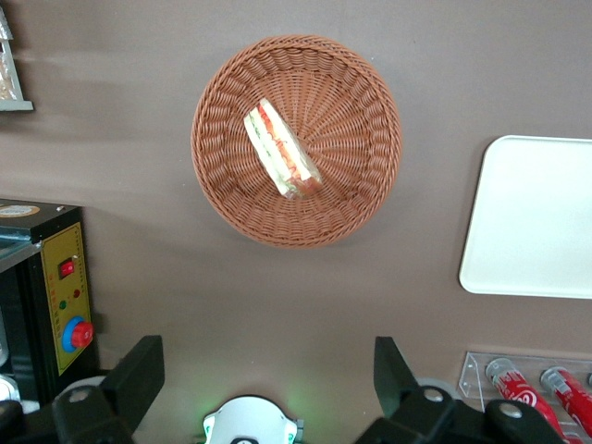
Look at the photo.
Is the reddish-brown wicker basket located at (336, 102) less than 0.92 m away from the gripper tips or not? yes
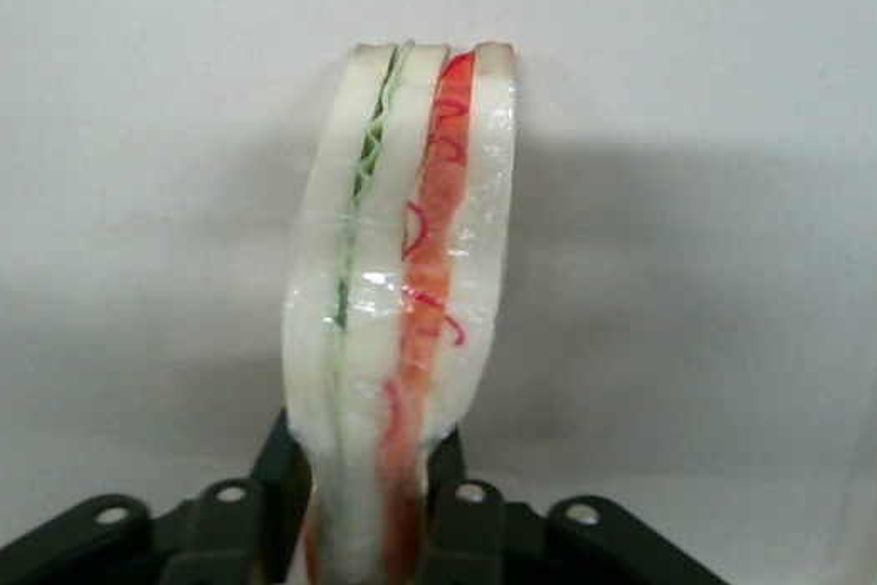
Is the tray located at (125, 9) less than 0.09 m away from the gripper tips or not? no
